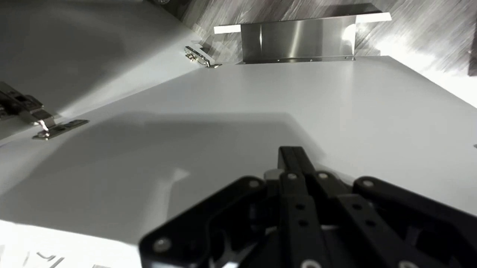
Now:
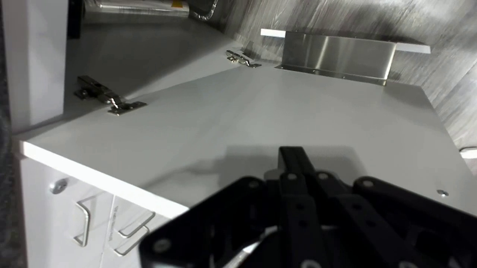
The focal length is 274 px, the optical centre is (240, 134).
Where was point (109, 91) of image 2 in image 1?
[37, 108]
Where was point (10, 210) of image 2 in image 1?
out of view
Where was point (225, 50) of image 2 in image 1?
[183, 45]
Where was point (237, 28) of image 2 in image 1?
[197, 18]
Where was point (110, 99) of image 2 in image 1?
[38, 121]
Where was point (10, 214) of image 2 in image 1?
out of view
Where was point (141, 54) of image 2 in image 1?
[82, 46]
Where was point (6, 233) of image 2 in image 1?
out of view
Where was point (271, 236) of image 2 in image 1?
on the gripper
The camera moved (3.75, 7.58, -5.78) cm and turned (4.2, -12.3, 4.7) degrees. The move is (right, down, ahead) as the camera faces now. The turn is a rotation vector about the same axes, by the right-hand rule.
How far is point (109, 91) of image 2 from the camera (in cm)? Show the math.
Same point in image 1: (37, 108)
Lens distortion: small
With the camera's turn undone = (37, 108) rotated by (-4.2, 12.3, -4.7) degrees = (116, 143)
Shift in y = 143 - 91 = 52 px
Pixels from centre = 143 - 134 = 9 px
Depth = (focal length × move down - pixels from centre × move ahead) / shift = (274 × 7.58 - 9 × (-5.78)) / 52 = (2076.92 - (-52.02)) / 52 = 2128.94 / 52 = 40.9 cm
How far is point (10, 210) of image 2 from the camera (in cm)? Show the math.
Same point in image 1: out of view, so can't triangulate
Depth by eye ≈ 29.7 cm
